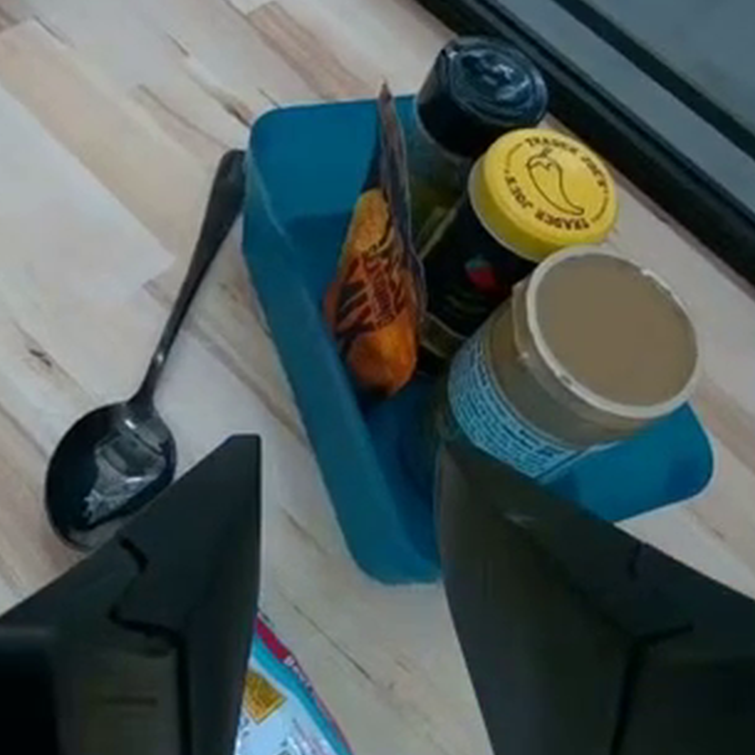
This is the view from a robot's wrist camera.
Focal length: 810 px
1. Is the yellow-lidded jar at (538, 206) closer to the image's right edge than to its left edge?
Yes
2. If the right half of the photo were blacked out, could you still see the yellow-lidded jar?
No
3. Reading the photo row by row from the top, which of the yellow-lidded jar or the black lid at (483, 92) would you reach first?
The black lid
